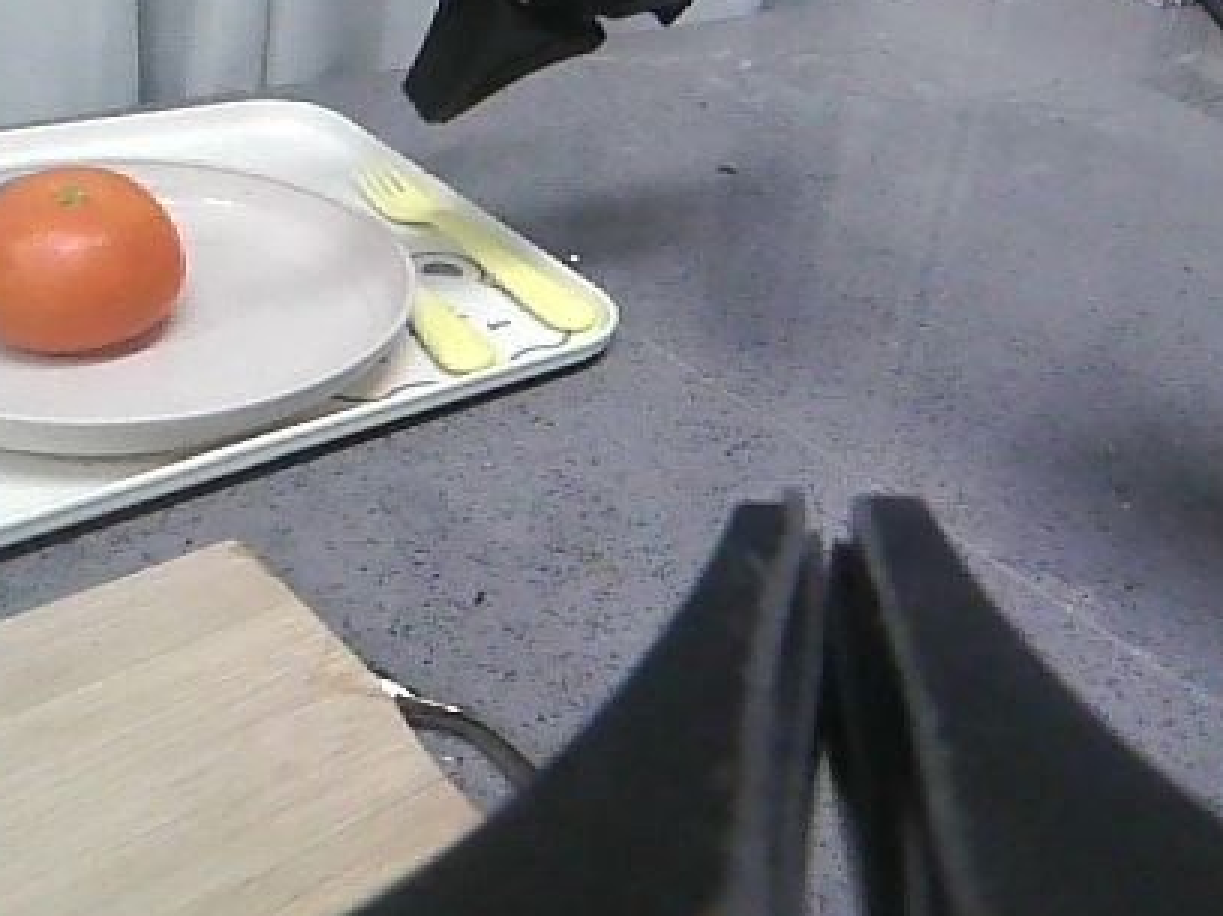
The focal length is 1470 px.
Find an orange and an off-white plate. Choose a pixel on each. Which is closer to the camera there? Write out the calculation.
Orange: pixel (64, 259), depth ≈ 49.2 cm
Off-white plate: pixel (298, 286), depth ≈ 59.8 cm
Comparison: 49.2 < 59.8
Closer: orange
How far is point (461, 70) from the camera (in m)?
0.553
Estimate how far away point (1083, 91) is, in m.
1.052
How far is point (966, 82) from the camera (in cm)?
101.7
